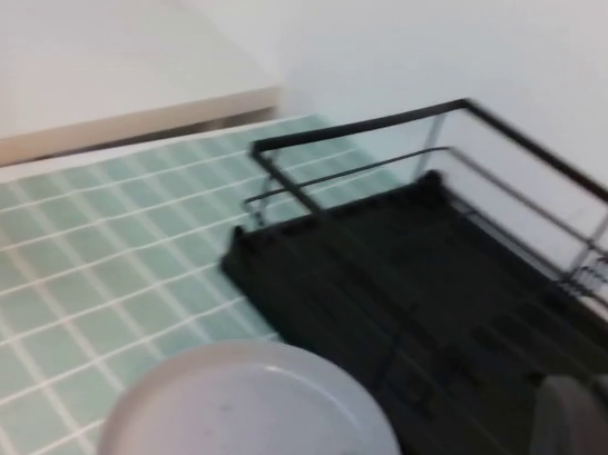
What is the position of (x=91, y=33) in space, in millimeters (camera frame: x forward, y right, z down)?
(844, -262, -240)

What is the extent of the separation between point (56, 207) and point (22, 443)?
0.786ft

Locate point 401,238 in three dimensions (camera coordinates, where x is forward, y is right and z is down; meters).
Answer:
(0.677, 0.098, 0.011)

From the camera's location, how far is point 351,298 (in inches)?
22.59

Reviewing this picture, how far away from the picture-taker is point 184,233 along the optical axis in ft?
1.989

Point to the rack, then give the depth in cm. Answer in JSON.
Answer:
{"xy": [432, 275], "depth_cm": 64.2}

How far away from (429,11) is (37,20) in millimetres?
474

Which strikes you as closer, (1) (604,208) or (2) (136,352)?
(2) (136,352)

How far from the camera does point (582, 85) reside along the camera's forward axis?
612 millimetres

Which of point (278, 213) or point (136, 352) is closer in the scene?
point (136, 352)

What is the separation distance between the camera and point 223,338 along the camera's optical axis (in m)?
0.519

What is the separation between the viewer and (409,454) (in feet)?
1.504

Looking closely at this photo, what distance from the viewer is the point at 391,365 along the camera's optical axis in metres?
0.516

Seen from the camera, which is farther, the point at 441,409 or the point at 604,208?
the point at 604,208

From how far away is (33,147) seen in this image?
0.663m

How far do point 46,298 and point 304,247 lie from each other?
0.730 feet

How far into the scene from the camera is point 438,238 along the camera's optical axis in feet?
2.268

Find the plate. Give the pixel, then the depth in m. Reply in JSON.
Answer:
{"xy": [246, 425], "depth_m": 0.445}

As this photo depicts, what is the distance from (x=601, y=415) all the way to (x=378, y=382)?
0.416m
